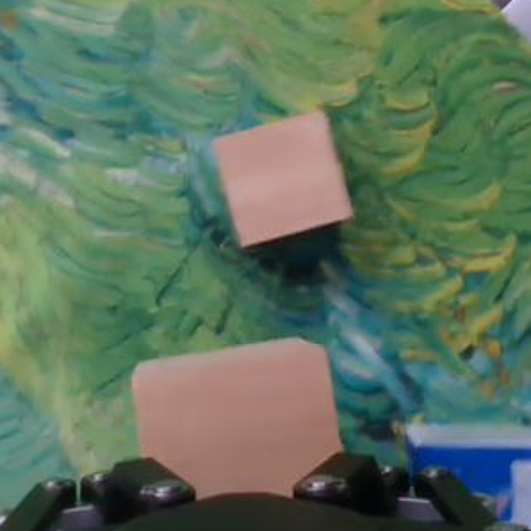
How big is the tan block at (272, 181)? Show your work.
Physical span ≈ 6.1 cm
Edge pixels: (226, 194), (339, 163)
Span in pixels = √((339 − 226)² + (194 − 163)²) = 117 px
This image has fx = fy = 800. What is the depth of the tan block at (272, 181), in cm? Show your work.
Distance from the camera = focal length × physical span ÷ span in pixels = 800 × 6.1 ÷ 117 = 41.7 cm
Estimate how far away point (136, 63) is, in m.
0.469
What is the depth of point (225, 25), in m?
0.469
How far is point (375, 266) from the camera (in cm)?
47.2
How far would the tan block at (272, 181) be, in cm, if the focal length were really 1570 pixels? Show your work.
Distance from the camera = focal length × physical span ÷ span in pixels = 1570 × 6.1 ÷ 117 = 81.9 cm
